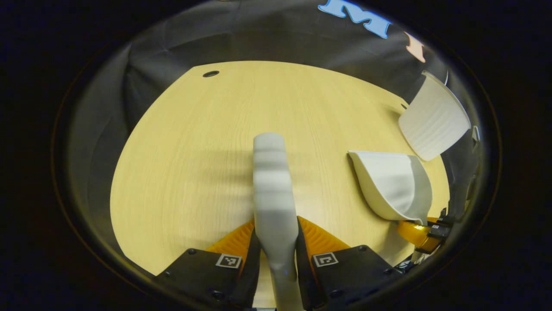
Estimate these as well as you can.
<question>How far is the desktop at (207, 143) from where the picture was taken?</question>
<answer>214 mm.</answer>
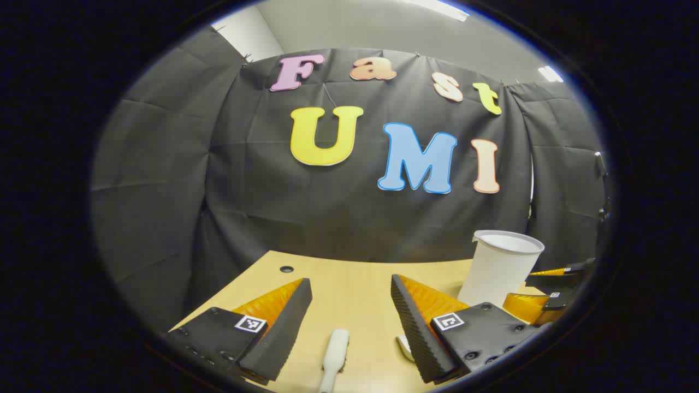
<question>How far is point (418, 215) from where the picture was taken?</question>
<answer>720 mm.</answer>
